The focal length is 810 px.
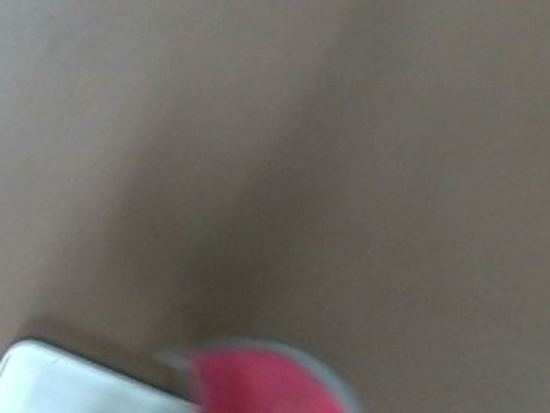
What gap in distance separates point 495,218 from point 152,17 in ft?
0.569

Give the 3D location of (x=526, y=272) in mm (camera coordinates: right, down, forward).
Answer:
(113, 31, 381)

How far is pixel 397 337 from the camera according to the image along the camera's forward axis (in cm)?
36.9

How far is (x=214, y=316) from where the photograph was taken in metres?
0.345

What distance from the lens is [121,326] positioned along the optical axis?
1.098ft

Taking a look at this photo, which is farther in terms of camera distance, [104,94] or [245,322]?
[245,322]

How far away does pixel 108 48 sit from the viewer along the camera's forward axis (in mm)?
319

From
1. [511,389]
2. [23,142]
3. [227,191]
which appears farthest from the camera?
[511,389]

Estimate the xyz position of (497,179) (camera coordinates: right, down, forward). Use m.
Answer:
(0.096, -0.011, 0.370)

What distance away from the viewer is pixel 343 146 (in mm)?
350

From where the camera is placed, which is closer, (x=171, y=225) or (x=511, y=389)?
(x=171, y=225)

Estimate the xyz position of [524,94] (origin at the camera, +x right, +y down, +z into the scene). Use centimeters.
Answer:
(10.6, -4.7, 36.8)

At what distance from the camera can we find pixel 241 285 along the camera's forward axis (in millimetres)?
346

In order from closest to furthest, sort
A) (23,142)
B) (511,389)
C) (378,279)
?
(23,142), (378,279), (511,389)

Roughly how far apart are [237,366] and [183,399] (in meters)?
0.084

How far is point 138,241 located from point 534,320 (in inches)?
7.45

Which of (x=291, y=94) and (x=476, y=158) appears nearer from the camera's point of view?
(x=291, y=94)

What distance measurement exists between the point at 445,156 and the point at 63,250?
0.551 ft

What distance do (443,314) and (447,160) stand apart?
0.069 metres

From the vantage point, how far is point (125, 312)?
13.17 inches

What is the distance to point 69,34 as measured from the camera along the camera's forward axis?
12.37 inches

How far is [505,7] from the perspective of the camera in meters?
0.359

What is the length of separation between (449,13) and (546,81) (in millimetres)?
54
